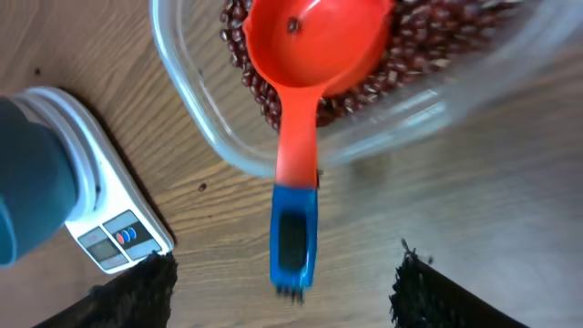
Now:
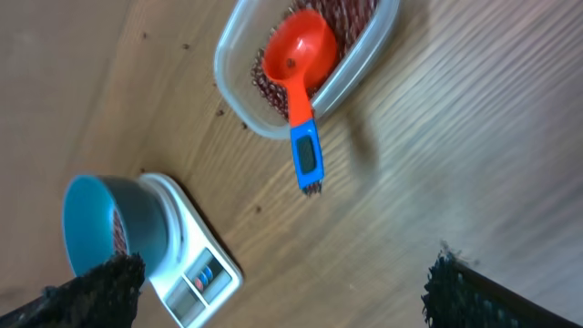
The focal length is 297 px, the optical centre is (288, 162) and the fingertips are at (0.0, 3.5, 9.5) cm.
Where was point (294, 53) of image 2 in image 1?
[306, 11]
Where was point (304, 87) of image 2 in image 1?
[315, 116]
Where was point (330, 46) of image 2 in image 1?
[376, 50]
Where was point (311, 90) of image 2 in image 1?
[326, 104]
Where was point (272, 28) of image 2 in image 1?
out of view
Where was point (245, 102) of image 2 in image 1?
[202, 85]
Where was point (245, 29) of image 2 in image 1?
out of view
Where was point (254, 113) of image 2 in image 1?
[216, 108]
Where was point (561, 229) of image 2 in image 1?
out of view
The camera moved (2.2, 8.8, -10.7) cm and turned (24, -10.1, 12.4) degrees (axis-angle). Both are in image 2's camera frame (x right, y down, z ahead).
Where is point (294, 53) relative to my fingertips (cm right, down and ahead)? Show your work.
Match in image 1: (306, 11)
Lens distortion: small
Without the rotation = (306, 11) rotated by (-24, 10.1, -12.4) degrees = (338, 139)
Disparity in y = 139 - 53 = 86 px
Pixels from centre = 139 - 162 = -23 px
Depth = (focal length * move down - pixels from centre * move ahead) / disparity = (297 * 8.8 - (-23) * (-10.7)) / 86 = (2613.6 - 246.1) / 86 = 2367.5 / 86 = 27.5 cm
Right of the camera ≈ 0.5 cm
Down from the camera ≈ -10.2 cm
Offset = (right, down, depth) - fingertips = (0.5, -10.2, 27.5) - (0.0, 3.5, 9.5) = (0.5, -13.7, 18.0) cm
If I closed now, would that point be between the fingertips? no
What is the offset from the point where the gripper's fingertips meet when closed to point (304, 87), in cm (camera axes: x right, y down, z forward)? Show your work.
Match in image 1: (315, 116)
Lens distortion: small
Without the rotation = (315, 116) rotated by (-24, 10.1, -12.4) degrees = (373, 231)
Disparity in y = 231 - 87 = 144 px
Pixels from centre = 231 - 162 = 69 px
Depth = (focal length * move down - pixels from centre * move ahead) / disparity = (297 * 8.8 - 69 * (-10.7)) / 144 = (2613.6 - (-738.3)) / 144 = 3351.9 / 144 = 23.3 cm
Right of the camera = (x - centre x) * depth / focal length = (304 - 288) * 23.3 / 297 = 1.3 cm
Down from the camera = (y - centre y) * depth / focal length = (87 - 162) * 23.3 / 297 = -5.9 cm
Offset = (right, down, depth) - fingertips = (1.3, -5.9, 23.3) - (0.0, 3.5, 9.5) = (1.3, -9.4, 13.8) cm
If I closed now, would that point be between the fingertips? no
